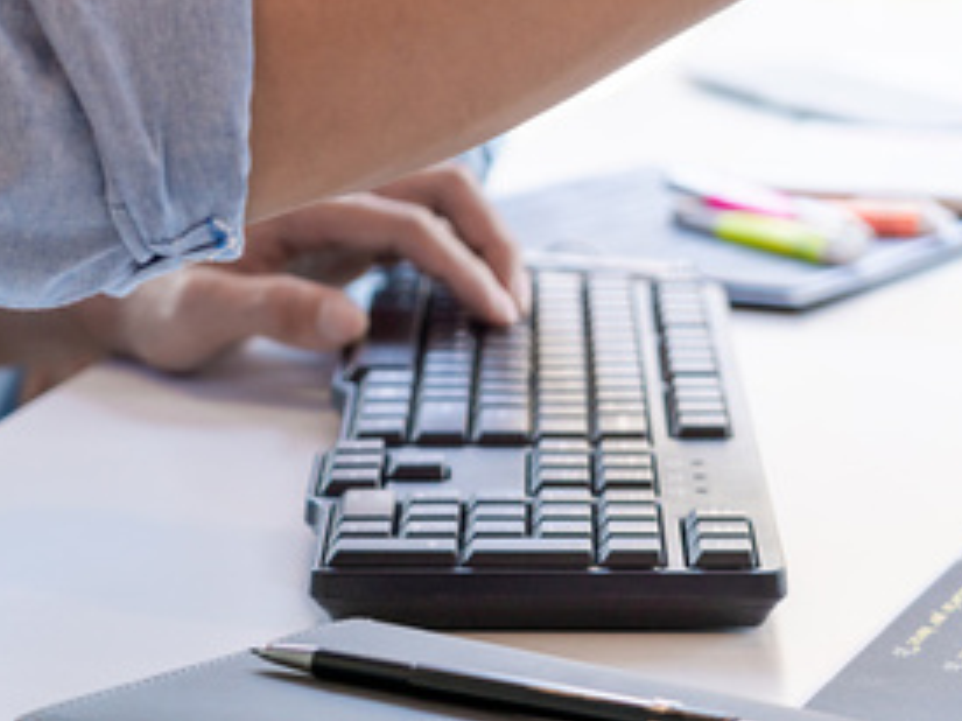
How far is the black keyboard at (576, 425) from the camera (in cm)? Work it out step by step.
Edges: (306, 500), (771, 500)
Real size across the view: about 15.4 cm
Size in the image = 771 - 306 = 465 px
Focal length: about 2340 px
Depth = focal length * real size / size in the image = 2340 * 15.4 / 465 = 77.5 cm
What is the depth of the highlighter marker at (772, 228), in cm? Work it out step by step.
Edges: (674, 217), (867, 247)
Real size across the view: about 9.8 cm
Size in the image = sqrt((867 - 674)^2 + (247 - 217)^2) = 195 px
Depth = focal length * real size / size in the image = 2340 * 9.8 / 195 = 117.6 cm
